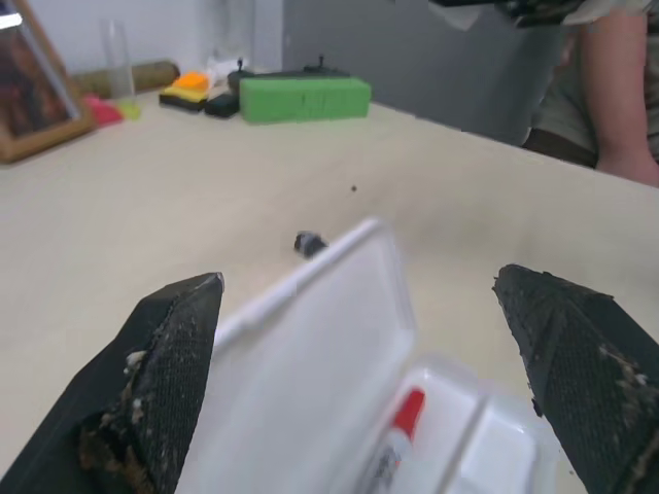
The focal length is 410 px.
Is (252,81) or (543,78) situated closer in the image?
(252,81)

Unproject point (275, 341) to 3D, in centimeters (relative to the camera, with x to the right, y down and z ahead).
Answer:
(-2.2, 3.8, 16.6)

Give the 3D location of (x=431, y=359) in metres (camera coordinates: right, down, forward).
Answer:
(0.066, 0.071, 0.261)

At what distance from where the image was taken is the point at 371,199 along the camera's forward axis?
42.9cm

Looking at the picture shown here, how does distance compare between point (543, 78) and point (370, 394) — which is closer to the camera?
point (370, 394)

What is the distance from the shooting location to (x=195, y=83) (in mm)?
628

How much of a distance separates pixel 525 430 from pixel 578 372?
0.614 ft

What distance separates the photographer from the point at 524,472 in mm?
207

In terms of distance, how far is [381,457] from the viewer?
0.671 feet

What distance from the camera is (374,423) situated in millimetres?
221

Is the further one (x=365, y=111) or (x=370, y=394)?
(x=365, y=111)

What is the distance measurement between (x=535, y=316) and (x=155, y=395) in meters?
0.074

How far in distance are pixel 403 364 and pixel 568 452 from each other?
184 millimetres

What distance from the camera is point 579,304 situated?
73 millimetres

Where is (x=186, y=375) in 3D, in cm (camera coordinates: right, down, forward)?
(-2.7, 2.4, 7.6)

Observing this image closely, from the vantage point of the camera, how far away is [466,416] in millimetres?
231

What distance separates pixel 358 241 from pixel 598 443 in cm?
14.8

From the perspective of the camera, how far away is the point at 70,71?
0.552m

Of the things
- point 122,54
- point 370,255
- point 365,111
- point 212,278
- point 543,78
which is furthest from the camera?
point 543,78

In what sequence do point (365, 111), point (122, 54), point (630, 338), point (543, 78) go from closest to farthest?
1. point (630, 338)
2. point (122, 54)
3. point (365, 111)
4. point (543, 78)

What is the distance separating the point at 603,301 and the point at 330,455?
0.539 ft

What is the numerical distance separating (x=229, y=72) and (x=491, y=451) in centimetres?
67.3

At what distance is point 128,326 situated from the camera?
2.75 inches
